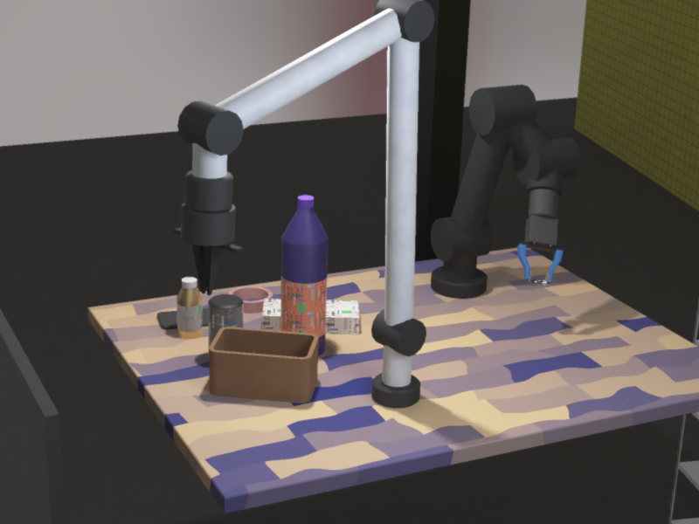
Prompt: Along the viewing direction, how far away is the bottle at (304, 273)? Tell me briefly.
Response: Roughly 2.42 metres.

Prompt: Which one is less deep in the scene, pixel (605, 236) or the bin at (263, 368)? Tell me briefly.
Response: The bin at (263, 368), it seems.

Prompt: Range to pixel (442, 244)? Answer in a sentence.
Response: It's roughly 2.78 metres from the lens.

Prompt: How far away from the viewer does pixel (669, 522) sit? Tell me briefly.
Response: Somewhere near 3.44 metres.

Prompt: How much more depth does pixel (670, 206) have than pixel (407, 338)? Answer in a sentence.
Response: That's about 3.85 metres.

